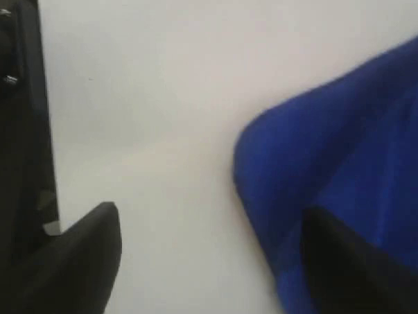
The spot at pixel x=92, y=265 has a depth from the camera of 9.8 centimetres.
The tabletop located at x=163, y=91 appears at a camera distance of 23.8 centimetres.
The spot at pixel x=23, y=240 appears at a camera distance of 26.8 centimetres.
Measured from the camera, the towel located at x=350, y=147 is 18.2 centimetres away.
The tabletop located at x=163, y=91 and the spot at pixel x=276, y=142 sit about 9.1 centimetres from each other.
Of the spot at pixel x=242, y=293 and the spot at pixel x=130, y=32, the lower depth value goes to the spot at pixel x=242, y=293.
The 3D distance between the spot at pixel x=130, y=32 and the spot at pixel x=242, y=293 comes to 19.8 centimetres.
